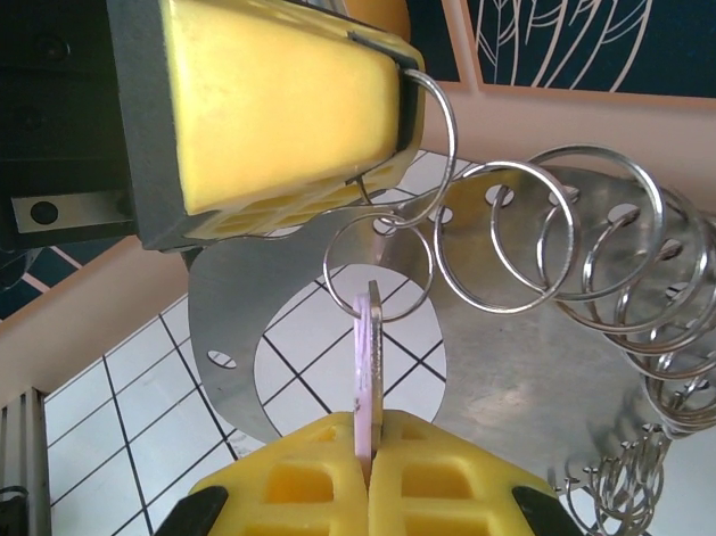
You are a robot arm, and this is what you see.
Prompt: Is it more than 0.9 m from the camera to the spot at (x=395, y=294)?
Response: no

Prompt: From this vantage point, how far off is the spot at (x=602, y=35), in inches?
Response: Roughly 17.5 in from the viewpoint.

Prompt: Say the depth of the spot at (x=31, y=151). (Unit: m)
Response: The spot at (x=31, y=151) sits about 0.106 m away.

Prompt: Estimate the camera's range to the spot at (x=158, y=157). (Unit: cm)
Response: Roughly 8.2 cm from the viewpoint.

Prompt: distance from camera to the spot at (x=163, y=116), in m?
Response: About 0.077 m from the camera.

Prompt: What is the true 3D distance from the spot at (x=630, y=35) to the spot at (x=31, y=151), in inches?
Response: ~19.7 in

